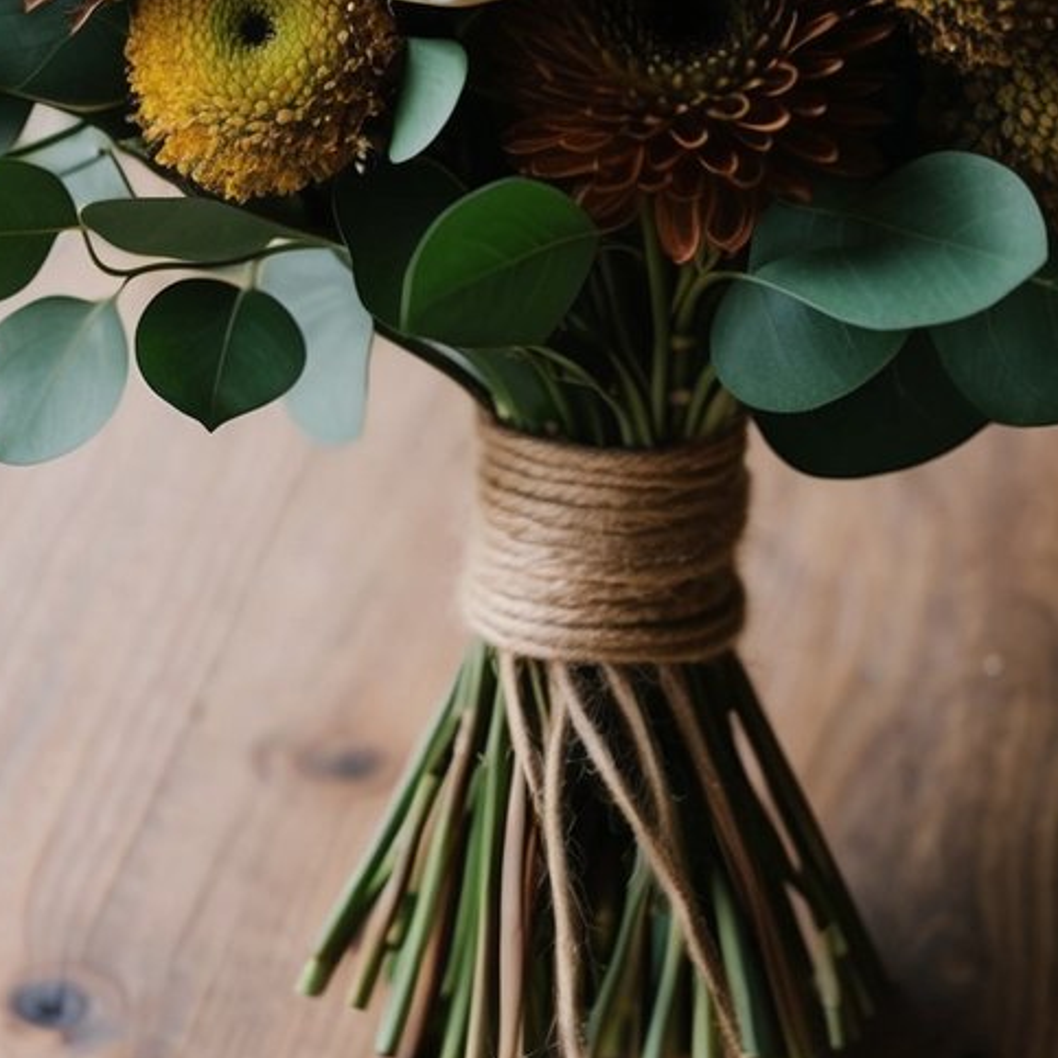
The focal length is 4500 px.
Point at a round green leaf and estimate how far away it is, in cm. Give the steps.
Position in the image: (907, 244)
Endpoints: (752, 270), (1043, 222)
Apparent span = √((1043 − 752)² + (270 − 222)²) = 295 px
Physical span ≈ 5.6 cm
Distance from the camera = focal length × physical span ÷ apparent span = 4500 × 5.6 ÷ 295 = 85.4 cm
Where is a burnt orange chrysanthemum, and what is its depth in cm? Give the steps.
Position in the image: (691, 71)
Endpoints: (493, 90), (883, 53)
Apparent span = √((883 − 493)² + (90 − 53)²) = 392 px
Physical span ≈ 7.4 cm
Distance from the camera = focal length × physical span ÷ apparent span = 4500 × 7.4 ÷ 392 = 84.9 cm
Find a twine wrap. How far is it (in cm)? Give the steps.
Position in the image: (605, 550)
Endpoints: (469, 546), (734, 550)
Apparent span = √((734 − 469)² + (550 − 546)²) = 265 px
Physical span ≈ 5.6 cm
Distance from the camera = focal length × physical span ÷ apparent span = 4500 × 5.6 ÷ 265 = 95.1 cm
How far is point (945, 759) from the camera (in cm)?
107.1
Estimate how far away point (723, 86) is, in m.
0.843
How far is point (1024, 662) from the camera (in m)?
1.095
